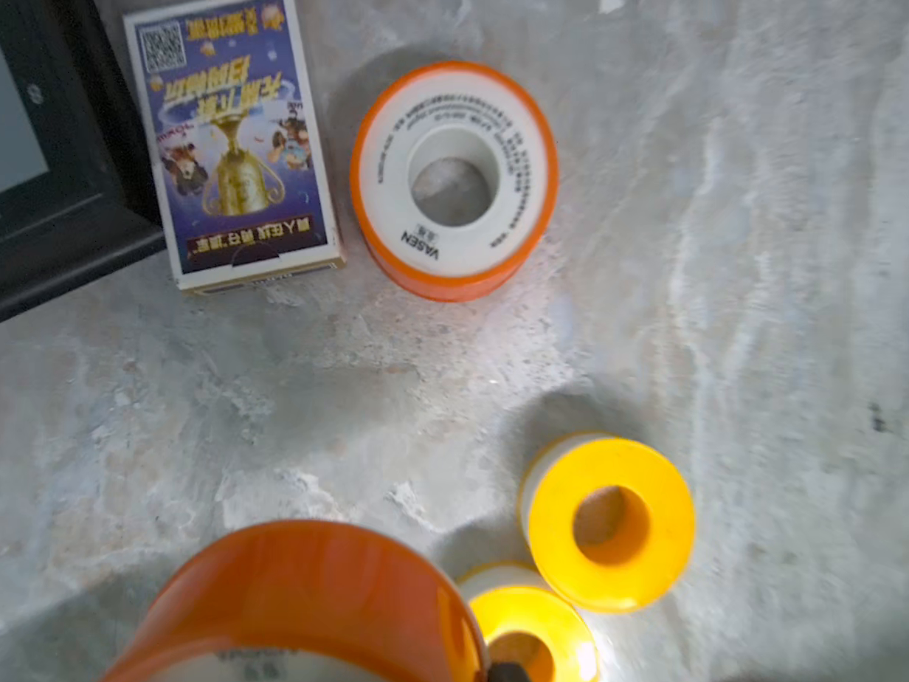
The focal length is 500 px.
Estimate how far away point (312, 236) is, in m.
0.18
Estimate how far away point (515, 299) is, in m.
0.20
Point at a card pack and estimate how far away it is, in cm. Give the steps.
Pixel: (243, 134)
Opposite edges: (155, 152), (316, 122)
Size in the image = √((316 - 155)² + (152 - 122)²) = 164 px
Actual size ≈ 5.9 cm
Depth = focal length · actual size / size in the image = 500 · 5.9 / 164 = 18.0 cm
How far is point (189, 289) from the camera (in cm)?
18.6
